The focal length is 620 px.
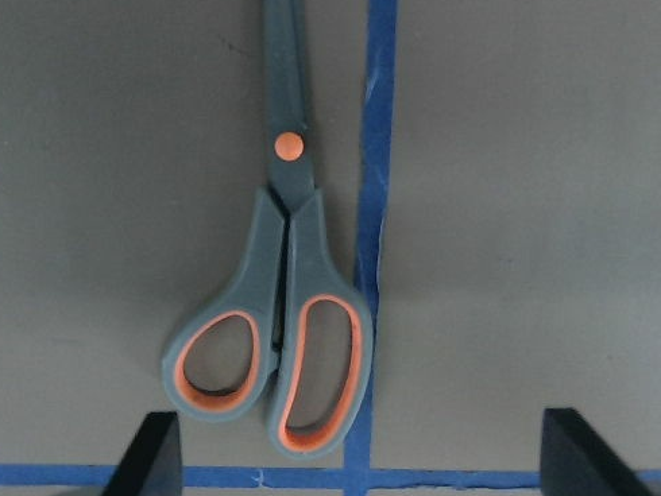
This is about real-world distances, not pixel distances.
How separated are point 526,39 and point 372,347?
12.4 centimetres

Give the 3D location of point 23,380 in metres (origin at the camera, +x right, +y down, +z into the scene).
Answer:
(-0.119, 0.051, 0.238)

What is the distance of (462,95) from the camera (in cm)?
22.2

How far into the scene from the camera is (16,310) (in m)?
0.233

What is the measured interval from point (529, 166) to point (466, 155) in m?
0.024

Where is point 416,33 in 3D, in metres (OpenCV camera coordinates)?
(0.030, -0.075, 0.217)

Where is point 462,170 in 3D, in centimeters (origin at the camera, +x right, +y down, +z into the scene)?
(4.8, -2.8, 22.8)

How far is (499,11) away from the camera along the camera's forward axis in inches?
8.54

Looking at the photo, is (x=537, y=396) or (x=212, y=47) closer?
(x=212, y=47)

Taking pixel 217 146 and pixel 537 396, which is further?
pixel 537 396

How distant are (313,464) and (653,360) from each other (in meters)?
0.138

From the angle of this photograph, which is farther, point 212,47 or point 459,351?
point 459,351

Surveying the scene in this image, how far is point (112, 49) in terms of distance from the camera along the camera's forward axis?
215mm

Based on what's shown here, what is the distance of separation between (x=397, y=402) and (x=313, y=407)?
33 millimetres

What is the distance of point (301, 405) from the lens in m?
0.244

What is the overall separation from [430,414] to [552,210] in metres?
0.091

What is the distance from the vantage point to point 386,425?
0.811 feet

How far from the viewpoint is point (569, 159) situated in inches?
8.98

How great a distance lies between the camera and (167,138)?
222 millimetres

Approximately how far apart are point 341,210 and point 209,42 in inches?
2.96

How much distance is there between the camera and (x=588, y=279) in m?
0.238
